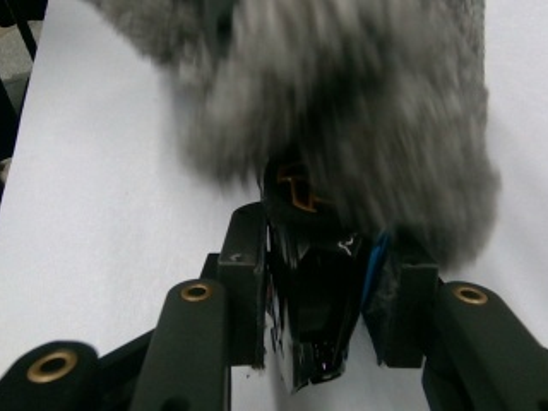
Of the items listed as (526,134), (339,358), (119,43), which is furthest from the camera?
(119,43)

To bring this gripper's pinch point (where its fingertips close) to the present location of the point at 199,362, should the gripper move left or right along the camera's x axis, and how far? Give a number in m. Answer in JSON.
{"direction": "left", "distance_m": 0.019}

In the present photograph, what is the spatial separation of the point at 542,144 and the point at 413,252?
134mm

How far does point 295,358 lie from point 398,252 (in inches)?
1.24

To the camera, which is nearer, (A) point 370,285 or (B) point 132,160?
(A) point 370,285

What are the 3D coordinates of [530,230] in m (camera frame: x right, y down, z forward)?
(0.096, 0.009, 0.139)

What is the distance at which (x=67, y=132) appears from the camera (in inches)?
7.00

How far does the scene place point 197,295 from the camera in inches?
2.61

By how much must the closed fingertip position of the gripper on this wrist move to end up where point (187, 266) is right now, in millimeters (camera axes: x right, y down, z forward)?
(-40, 16, 24)

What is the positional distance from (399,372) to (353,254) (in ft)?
0.206

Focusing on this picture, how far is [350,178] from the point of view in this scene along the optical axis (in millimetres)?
64

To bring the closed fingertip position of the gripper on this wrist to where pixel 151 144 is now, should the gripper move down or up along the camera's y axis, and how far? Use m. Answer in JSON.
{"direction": "up", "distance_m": 0.034}

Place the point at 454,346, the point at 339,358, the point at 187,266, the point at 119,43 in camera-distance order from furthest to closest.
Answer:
the point at 119,43, the point at 187,266, the point at 339,358, the point at 454,346

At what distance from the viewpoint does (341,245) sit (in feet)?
0.235

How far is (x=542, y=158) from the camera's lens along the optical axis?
0.517 feet

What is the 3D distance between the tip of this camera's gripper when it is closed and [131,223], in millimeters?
75

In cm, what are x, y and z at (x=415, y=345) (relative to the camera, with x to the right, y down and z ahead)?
(2.8, 2.7, 7.3)

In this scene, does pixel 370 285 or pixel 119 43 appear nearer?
pixel 370 285

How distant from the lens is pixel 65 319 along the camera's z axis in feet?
0.418

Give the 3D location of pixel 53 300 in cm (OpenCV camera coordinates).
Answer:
(-7.8, 3.4, 13.2)

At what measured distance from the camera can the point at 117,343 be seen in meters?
0.121

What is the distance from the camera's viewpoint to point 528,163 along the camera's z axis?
6.15 inches

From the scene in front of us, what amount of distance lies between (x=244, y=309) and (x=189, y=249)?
0.075 metres

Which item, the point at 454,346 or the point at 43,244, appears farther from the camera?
the point at 43,244

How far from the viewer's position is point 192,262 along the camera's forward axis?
137mm

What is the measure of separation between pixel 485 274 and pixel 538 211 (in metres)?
0.039

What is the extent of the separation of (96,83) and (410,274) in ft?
0.634
